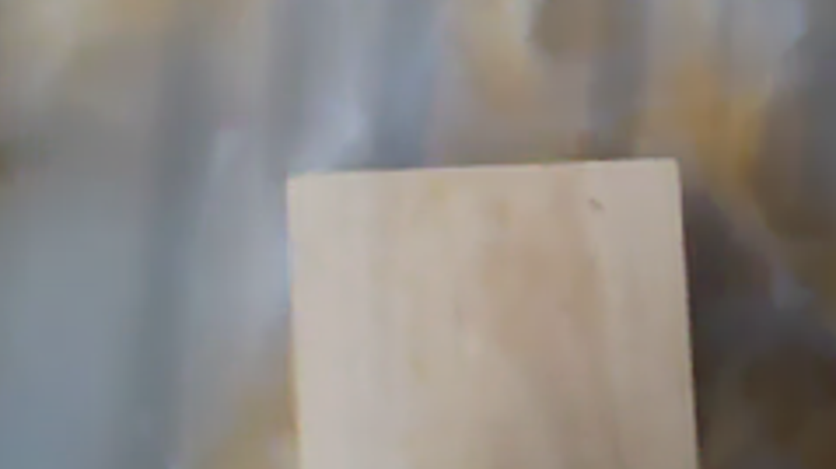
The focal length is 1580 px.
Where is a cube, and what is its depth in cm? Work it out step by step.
Pixel: (487, 365)
Edges: (295, 381), (690, 355)
Size in the image = sqrt((690 - 295)^2 + (381 - 355)^2) = 396 px
Real size: about 5.1 cm
Depth = focal length * real size / size in the image = 1580 * 5.1 / 396 = 20.3 cm
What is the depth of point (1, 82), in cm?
28.9
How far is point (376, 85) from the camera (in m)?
0.290
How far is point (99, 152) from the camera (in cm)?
28.9
